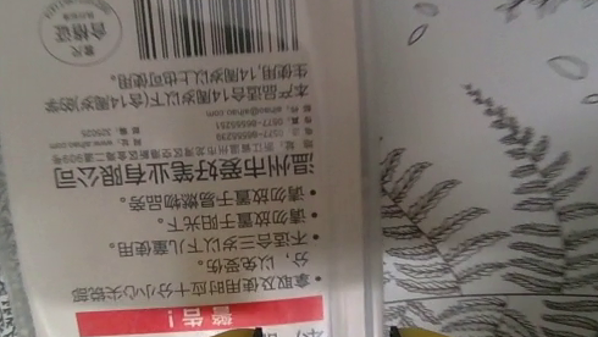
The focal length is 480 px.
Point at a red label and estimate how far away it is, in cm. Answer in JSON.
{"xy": [210, 318], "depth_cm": 11.5}
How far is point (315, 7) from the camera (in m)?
0.100
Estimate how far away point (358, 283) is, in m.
0.114
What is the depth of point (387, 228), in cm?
11.1
